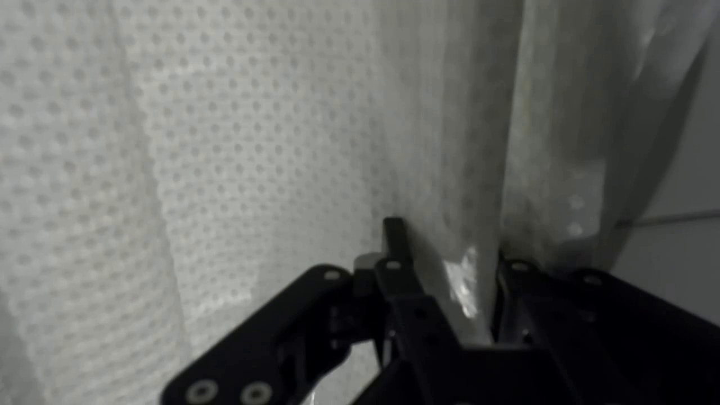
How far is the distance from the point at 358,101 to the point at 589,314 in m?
0.112

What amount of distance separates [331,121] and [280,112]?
22 mm

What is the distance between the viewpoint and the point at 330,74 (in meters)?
0.171

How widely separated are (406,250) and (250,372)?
0.070m

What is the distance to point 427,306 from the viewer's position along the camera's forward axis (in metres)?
0.099

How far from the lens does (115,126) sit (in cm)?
15.4

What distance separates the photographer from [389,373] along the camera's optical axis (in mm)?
86

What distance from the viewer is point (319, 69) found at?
17.1cm

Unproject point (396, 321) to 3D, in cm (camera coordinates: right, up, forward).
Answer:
(0.8, -2.7, 9.3)

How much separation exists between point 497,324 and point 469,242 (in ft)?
0.090

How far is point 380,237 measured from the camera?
0.587 feet

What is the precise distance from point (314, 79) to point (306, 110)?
1.3 cm

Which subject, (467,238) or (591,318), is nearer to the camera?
(591,318)

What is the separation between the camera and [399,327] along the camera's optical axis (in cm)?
9.1

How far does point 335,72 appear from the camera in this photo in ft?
0.559

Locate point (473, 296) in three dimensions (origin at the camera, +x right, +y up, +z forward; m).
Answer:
(0.038, -0.032, 0.140)

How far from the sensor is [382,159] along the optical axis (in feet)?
0.570

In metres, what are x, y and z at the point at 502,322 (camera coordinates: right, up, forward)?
(0.044, -0.038, 0.129)

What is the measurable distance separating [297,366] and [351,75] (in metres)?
0.116
